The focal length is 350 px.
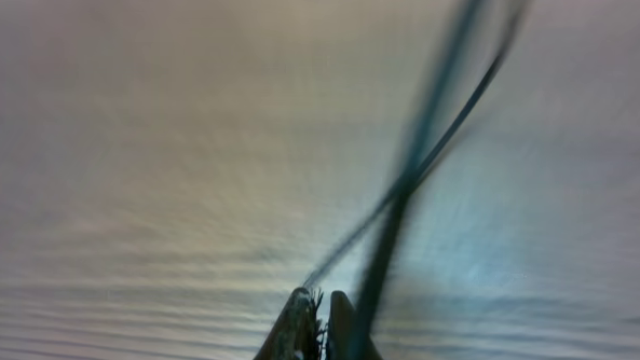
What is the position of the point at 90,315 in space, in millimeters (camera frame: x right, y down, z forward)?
(-145, 86, 223)

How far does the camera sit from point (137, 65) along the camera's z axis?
28.3cm

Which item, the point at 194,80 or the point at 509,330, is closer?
the point at 509,330

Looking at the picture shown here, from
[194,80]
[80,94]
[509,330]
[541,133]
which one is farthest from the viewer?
[80,94]

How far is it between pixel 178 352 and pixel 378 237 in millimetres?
133

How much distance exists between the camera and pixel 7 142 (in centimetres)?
28.9

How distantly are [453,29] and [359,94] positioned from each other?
75mm

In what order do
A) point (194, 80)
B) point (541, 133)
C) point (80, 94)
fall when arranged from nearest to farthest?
point (541, 133)
point (194, 80)
point (80, 94)

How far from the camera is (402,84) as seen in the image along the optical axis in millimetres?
222

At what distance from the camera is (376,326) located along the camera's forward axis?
18.2 centimetres

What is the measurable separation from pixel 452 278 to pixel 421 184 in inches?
2.10

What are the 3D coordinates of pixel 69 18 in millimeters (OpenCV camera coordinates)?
(-229, -147, 321)

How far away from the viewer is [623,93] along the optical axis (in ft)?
0.620

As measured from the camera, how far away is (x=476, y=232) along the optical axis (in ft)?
0.607

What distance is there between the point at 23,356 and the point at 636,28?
1.389ft

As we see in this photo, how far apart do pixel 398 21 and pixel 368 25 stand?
0.021 metres

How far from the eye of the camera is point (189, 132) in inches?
9.81

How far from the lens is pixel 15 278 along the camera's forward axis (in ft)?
0.802

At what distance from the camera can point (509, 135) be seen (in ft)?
0.645

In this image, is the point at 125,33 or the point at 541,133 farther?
the point at 125,33

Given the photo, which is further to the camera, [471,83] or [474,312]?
[471,83]

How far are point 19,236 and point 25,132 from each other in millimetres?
90

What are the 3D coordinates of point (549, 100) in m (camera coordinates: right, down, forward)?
(0.133, -0.046, 0.197)
